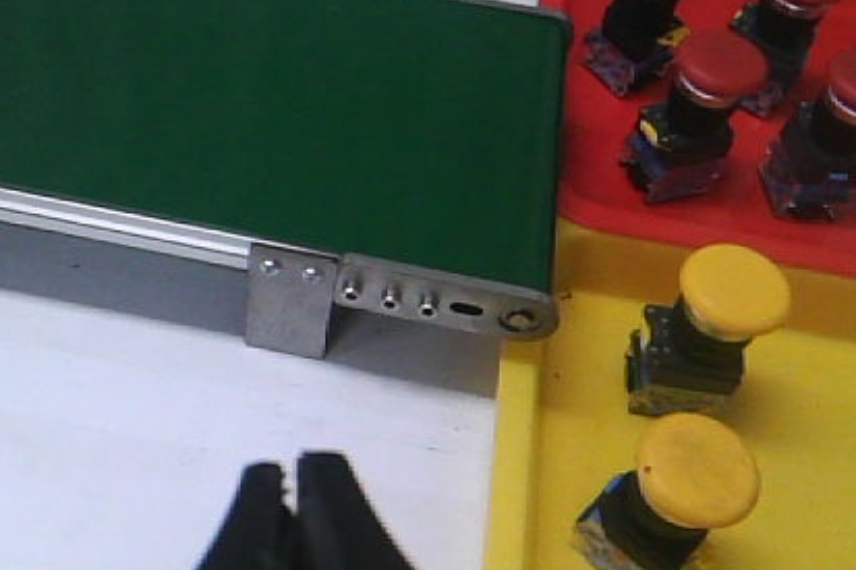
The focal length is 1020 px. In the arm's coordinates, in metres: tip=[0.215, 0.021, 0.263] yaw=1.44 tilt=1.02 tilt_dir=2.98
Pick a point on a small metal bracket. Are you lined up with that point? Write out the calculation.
Small metal bracket: pixel (289, 282)
Going straight down, the gripper lands: below the image
Error right in the image ≈ 0.004 m
Error up in the image ≈ 0.183 m
Image right, in the arm's axes = (cos(yaw), sin(yaw)) = (cos(1.44), sin(1.44)) = (0.130, 0.991)
Image up, in the arm's axes = (-sin(yaw), cos(yaw)) = (-0.991, 0.130)
Move = error right × image right + error up × image up = 0.004 × (0.130, 0.991) + 0.183 × (-0.991, 0.130) = (-0.181, 0.028) m
Target = tip + move = (0.215, 0.021) + (-0.181, 0.028) = (0.034, 0.049) m
Length of the move = √((-0.181)² + 0.028²) = 0.183 m
Lined up (within 0.02 m)? 0.183 ≥ 0.02, so no
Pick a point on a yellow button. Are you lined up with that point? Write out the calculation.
Yellow button: pixel (699, 481)
Going straight down, the gripper lands: below the image
Error right in the image ≈ 0.130 m
Error up in the image ≈ 0.094 m
Image right, in the arm's axes = (cos(yaw), sin(yaw)) = (cos(1.44), sin(1.44)) = (0.130, 0.991)
Image up, in the arm's axes = (-sin(yaw), cos(yaw)) = (-0.991, 0.130)
Move = error right × image right + error up × image up = 0.130 × (0.130, 0.991) + 0.094 × (-0.991, 0.130) = (-0.076, 0.141) m
Target = tip + move = (0.215, 0.021) + (-0.076, 0.141) = (0.139, 0.162) m
Length of the move = √((-0.076)² + 0.141²) = 0.160 m
Lined up (within 0.02 m)? 0.160 ≥ 0.02, so no
